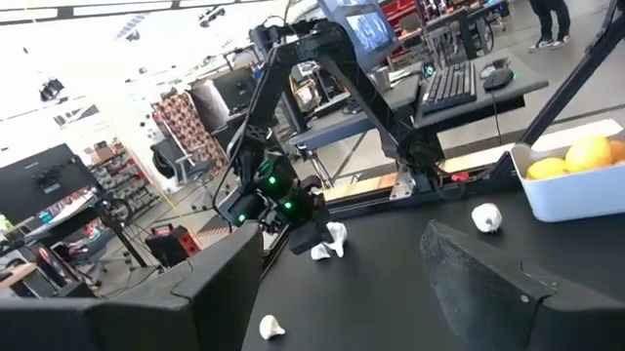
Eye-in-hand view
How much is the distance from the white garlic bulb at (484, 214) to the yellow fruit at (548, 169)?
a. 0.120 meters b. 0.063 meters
a.
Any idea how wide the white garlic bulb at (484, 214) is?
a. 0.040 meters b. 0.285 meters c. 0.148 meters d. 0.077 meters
a.
